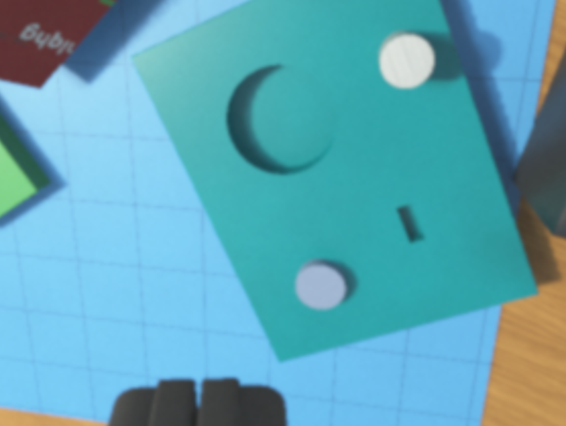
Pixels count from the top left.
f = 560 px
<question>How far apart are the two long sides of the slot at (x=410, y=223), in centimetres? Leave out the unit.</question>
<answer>0.7</answer>
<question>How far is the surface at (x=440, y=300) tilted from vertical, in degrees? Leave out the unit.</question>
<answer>90</answer>
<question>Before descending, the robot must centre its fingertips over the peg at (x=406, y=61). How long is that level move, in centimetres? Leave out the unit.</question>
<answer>6.4</answer>
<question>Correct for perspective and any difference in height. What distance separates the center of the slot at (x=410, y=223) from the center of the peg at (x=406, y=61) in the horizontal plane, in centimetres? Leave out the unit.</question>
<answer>7.0</answer>
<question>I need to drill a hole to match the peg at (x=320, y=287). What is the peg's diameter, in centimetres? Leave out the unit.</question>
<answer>2.1</answer>
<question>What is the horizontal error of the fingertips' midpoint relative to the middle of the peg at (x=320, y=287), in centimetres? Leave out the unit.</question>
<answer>5.2</answer>
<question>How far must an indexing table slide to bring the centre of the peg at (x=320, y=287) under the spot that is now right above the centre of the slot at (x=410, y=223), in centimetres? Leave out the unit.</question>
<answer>4.7</answer>
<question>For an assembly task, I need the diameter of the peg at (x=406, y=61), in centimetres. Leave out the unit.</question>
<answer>1.8</answer>
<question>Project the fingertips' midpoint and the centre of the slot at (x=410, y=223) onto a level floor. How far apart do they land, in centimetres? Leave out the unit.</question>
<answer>5.3</answer>
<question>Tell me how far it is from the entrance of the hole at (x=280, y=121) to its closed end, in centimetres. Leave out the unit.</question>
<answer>1.1</answer>
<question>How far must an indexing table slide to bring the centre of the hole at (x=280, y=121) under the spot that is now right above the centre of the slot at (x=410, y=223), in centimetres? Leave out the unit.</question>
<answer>6.9</answer>
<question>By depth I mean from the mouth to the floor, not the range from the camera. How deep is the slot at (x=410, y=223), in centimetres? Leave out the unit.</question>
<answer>0.7</answer>
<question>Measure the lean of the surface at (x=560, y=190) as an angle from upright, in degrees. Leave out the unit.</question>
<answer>1</answer>
